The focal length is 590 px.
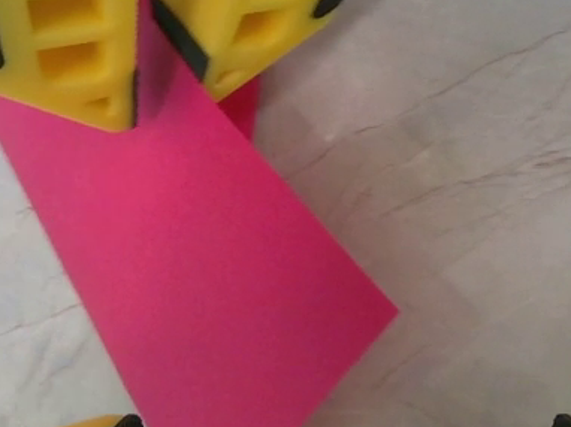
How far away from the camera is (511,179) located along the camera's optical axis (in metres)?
0.13

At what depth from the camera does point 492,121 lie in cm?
13.9

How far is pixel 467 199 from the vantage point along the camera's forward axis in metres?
0.14

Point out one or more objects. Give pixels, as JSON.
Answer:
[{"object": "sheet", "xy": [193, 312]}]

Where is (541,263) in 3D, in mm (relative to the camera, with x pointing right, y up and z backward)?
(58, -11, -127)

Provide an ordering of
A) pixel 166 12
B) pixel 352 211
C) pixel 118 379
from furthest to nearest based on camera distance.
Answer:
pixel 118 379
pixel 352 211
pixel 166 12

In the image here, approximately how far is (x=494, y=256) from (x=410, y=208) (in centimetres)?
2.4

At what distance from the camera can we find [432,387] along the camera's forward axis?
133 millimetres

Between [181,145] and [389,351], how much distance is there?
68 mm

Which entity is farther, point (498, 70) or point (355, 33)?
point (355, 33)

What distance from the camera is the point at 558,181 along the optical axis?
12.9 centimetres

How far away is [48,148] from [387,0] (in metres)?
0.11

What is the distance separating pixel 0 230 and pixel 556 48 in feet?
0.62

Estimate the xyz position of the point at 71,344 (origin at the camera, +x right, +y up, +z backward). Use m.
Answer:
(-0.066, -0.041, -0.189)

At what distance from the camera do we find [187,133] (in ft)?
0.42

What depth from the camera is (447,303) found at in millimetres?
135

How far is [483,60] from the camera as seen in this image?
0.469 ft

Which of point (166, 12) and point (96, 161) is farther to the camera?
point (96, 161)
